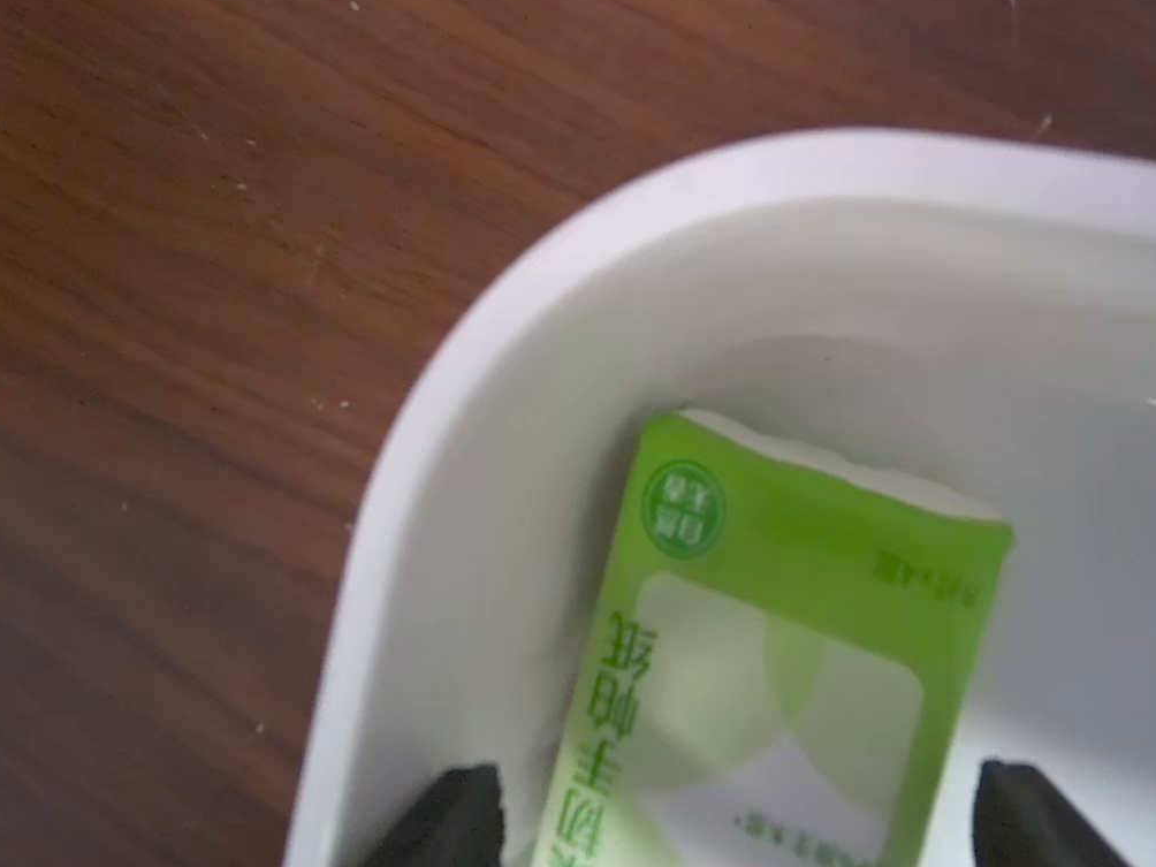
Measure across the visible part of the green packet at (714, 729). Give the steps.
Physical size ~ 4.8 cm
Edges: (576, 691), (935, 791)
Size in the image = sqrt((935 - 576)**2 + (791 - 691)**2) = 373 px
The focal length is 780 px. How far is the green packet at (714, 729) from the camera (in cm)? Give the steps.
Depth = focal length * physical size / size in the image = 780 * 4.8 / 373 = 10.0 cm
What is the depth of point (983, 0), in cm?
13.2
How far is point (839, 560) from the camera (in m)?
0.10
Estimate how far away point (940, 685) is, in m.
0.10
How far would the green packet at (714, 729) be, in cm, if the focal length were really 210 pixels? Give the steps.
Depth = focal length * physical size / size in the image = 210 * 4.8 / 373 = 2.7 cm
